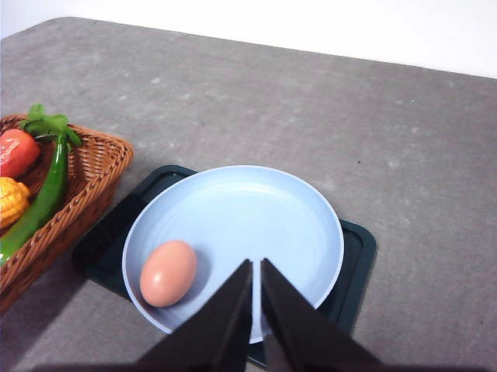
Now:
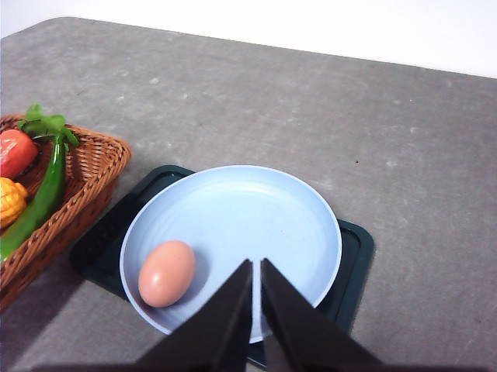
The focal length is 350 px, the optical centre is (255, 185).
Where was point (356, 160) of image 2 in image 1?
[357, 160]
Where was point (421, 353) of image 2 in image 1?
[423, 353]
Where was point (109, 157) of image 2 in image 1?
[111, 157]
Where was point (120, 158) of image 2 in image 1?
[123, 158]
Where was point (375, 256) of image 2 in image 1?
[377, 256]
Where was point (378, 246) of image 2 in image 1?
[380, 247]
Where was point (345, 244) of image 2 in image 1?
[348, 244]
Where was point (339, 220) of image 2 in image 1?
[341, 220]
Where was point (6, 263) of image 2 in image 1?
[9, 262]
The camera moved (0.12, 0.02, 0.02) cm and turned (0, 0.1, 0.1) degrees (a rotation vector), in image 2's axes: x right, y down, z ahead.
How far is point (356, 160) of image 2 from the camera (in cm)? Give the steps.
Same point in image 1: (357, 160)
Lens distortion: small
Without the rotation = (357, 160) rotated by (0, -0.1, -0.1) degrees = (356, 160)
Shift in x = 356 - 356 = 0 px, too small to triangulate
Depth by eye ≈ 44.6 cm
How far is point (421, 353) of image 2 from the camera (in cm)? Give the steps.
Same point in image 1: (423, 353)
Lens distortion: small
Without the rotation = (423, 353) rotated by (0, -0.1, -0.1) degrees = (423, 353)
Shift in x = 423 - 421 = 2 px, too small to triangulate
Depth by eye ≈ 27.7 cm
